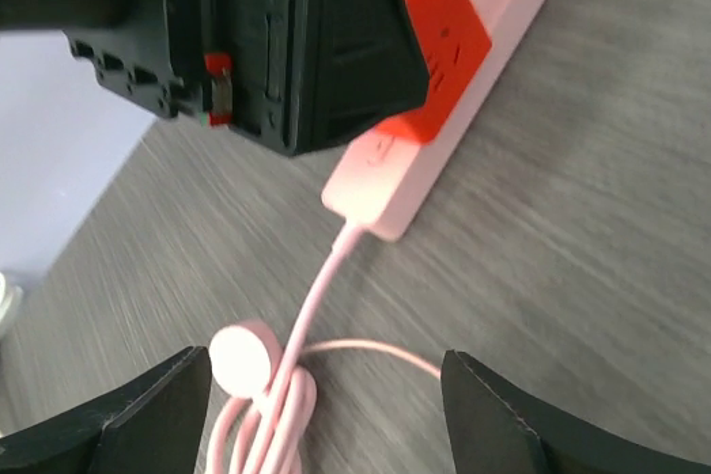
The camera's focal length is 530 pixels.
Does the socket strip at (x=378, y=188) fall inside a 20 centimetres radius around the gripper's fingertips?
yes
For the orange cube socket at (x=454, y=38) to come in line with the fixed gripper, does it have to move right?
no
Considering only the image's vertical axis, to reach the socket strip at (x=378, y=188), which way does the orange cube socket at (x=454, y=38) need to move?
down
